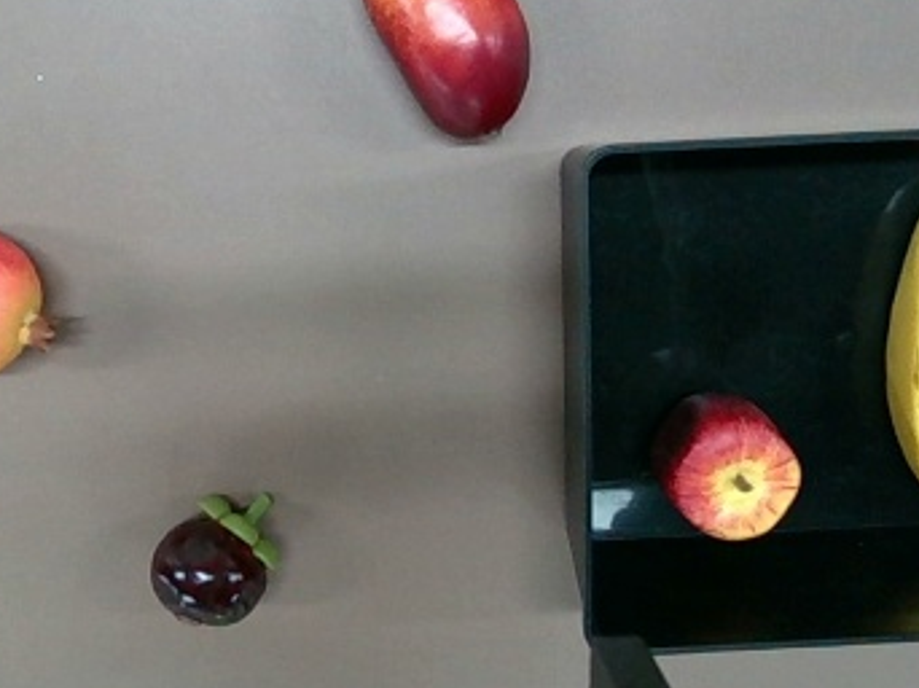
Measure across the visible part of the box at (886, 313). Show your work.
True span ≈ 24.8 cm
Endpoints: (878, 135), (901, 637)
Span in pixels = √((901 - 878)² + (637 - 135)²) = 503 px
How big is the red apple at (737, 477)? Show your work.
True span ≈ 7.3 cm
Endpoints: (671, 411), (780, 519)
Span in pixels = √((780 - 671)² + (519 - 411)²) = 153 px
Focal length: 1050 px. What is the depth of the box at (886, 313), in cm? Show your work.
Distance = focal length × true span / span in pixels = 1050 × 24.8 / 503 = 51.8 cm
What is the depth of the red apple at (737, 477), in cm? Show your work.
Distance = focal length × true span / span in pixels = 1050 × 7.3 / 153 = 50.1 cm
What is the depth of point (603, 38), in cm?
52.5
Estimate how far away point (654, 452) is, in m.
0.550
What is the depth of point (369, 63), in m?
0.528
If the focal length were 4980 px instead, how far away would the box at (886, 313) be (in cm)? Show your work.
Distance = focal length × true span / span in pixels = 4980 × 24.8 / 503 = 245.5 cm
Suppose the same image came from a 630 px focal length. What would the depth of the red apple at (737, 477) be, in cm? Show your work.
Distance = focal length × true span / span in pixels = 630 × 7.3 / 153 = 30.1 cm
